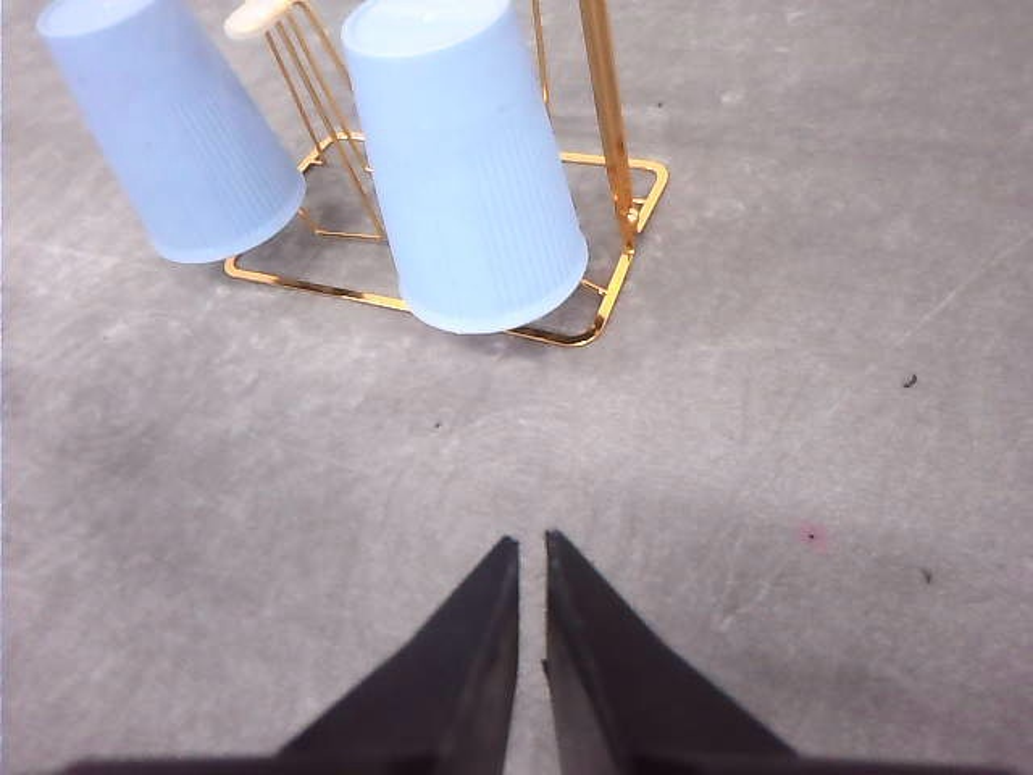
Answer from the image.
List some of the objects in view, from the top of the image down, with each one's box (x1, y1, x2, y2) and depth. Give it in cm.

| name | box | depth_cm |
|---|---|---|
| light blue cup | [37, 0, 305, 263] | 33.0 |
| light blue cup | [342, 0, 588, 333] | 25.0 |

